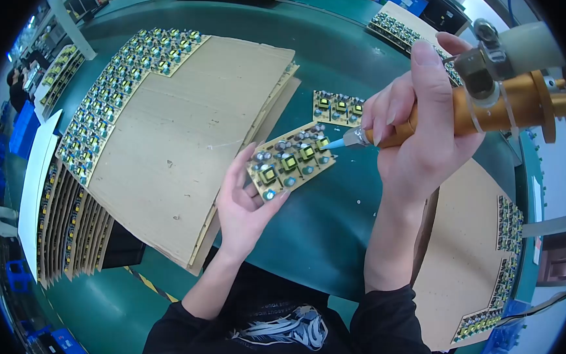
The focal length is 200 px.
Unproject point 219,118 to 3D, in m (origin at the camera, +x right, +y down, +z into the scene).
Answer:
(-0.101, -0.093, 0.300)

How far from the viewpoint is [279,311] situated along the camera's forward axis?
36.2cm

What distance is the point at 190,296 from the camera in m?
0.26

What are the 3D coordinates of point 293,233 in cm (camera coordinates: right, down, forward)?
(1.7, 8.9, 30.8)

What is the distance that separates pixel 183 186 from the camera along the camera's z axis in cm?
27.2

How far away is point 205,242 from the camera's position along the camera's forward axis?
0.974 feet

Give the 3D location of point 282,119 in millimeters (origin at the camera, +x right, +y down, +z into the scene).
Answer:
(-1, -105, 359)

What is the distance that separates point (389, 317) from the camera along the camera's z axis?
187 mm

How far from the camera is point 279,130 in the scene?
35.3 centimetres

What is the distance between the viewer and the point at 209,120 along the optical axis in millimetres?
298

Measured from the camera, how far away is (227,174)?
0.23 meters

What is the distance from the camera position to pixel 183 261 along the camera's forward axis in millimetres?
245
